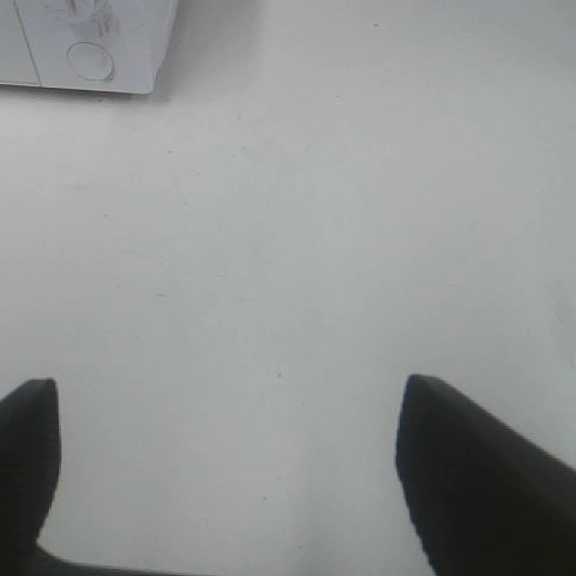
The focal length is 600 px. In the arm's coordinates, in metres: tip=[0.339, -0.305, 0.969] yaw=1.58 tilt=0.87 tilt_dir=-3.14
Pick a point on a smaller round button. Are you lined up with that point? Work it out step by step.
Smaller round button: at (90, 59)
Spot straight below the gripper: (213, 532)
Error right in the image ≈ -0.097 m
Error up in the image ≈ 0.334 m
Image right, in the arm's axes = (cos(yaw), sin(yaw)) = (cos(1.58), sin(1.58)) = (-0.009, 1.000)
Image up, in the arm's axes = (-sin(yaw), cos(yaw)) = (-1.000, -0.009)
Move = error right · image right + error up · image up = -0.097 · (-0.009, 1.000) + 0.334 · (-1.000, -0.009) = (-0.333, -0.100) m
New position = tip + move = (0.339, -0.305) + (-0.333, -0.100) = (0.006, -0.405) m
Length of the move = √((-0.333)² + (-0.100)²) = 0.348 m
Lined up (within 0.02 m)? 0.348 ≥ 0.02, so no
